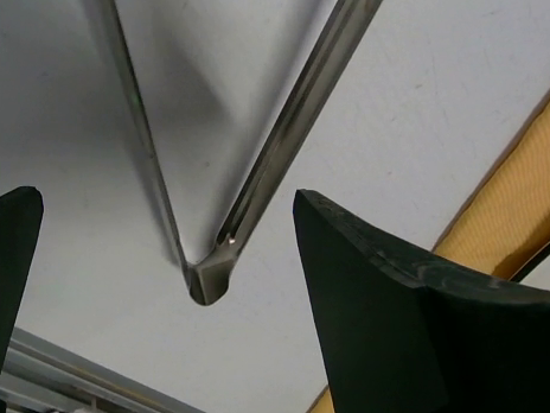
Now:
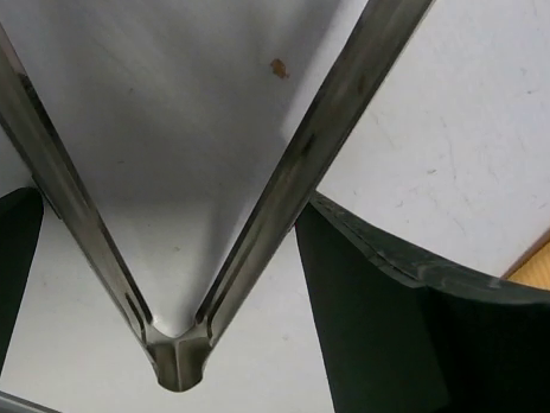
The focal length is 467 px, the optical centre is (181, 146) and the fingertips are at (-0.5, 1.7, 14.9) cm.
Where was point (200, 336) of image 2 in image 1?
[223, 260]
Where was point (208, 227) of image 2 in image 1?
[236, 140]
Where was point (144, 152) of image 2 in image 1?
[191, 66]
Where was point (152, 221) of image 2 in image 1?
[190, 135]
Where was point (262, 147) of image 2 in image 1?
[286, 61]
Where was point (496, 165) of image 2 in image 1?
[468, 81]
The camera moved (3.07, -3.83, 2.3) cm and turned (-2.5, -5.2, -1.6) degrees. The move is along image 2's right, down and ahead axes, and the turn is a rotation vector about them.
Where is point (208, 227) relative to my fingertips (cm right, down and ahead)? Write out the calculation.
Match in image 1: (236, 140)
Lens distortion: small
Without the rotation = (236, 140) rotated by (2.5, 5.2, 1.6) degrees = (280, 122)
Shift in y = 122 − 227 = -105 px
Pixels from centre = 122 − 146 = -24 px
Depth = (focal length × move down − pixels from centre × move ahead) ÷ shift = (467 × (-3.83) − (-24) × 2.3) ÷ (-105) = (-1788.61 − (-55.2)) ÷ (-105) = -1733.41 ÷ (-105) = 16.5 cm
Right of the camera = (x − centre x) × depth ÷ focal length = (208 − 181) × 16.5 ÷ 467 = 1.0 cm
Down from the camera = (y − centre y) × depth ÷ focal length = (227 − 146) × 16.5 ÷ 467 = 2.9 cm
Offset = (right, down, depth) − fingertips = (1.0, 2.9, 16.5) − (-0.5, 1.7, 14.9) = (1.5, 1.2, 1.6) cm
Between the fingers? no
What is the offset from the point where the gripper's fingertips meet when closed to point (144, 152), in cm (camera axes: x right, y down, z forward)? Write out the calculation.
Match in image 1: (191, 66)
Lens distortion: small
Without the rotation = (191, 66) rotated by (2.5, 5.2, 1.6) degrees = (236, 45)
Shift in y = 45 − 152 = -107 px
Pixels from centre = 45 − 146 = -101 px
Depth = (focal length × move down − pixels from centre × move ahead) ÷ shift = (467 × (-3.83) − (-101) × 2.3) ÷ (-107) = (-1788.61 − (-232.3)) ÷ (-107) = -1556.31 ÷ (-107) = 14.5 cm
Right of the camera = (x − centre x) × depth ÷ focal length = (144 − 181) × 14.5 ÷ 467 = -1.1 cm
Down from the camera = (y − centre y) × depth ÷ focal length = (152 − 146) × 14.5 ÷ 467 = 0.2 cm
Offset = (right, down, depth) − fingertips = (-1.1, 0.2, 14.5) − (-0.5, 1.7, 14.9) = (-0.6, -1.5, -0.4) cm
Between the fingers? maybe
